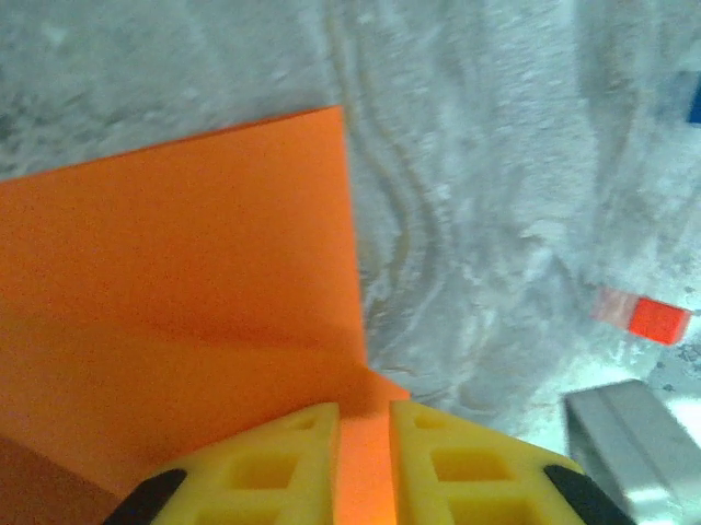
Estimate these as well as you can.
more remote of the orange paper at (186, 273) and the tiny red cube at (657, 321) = The tiny red cube
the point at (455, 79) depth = 10.7cm
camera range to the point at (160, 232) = 6.6cm
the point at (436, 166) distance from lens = 11.2cm
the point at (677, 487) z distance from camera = 9.7cm
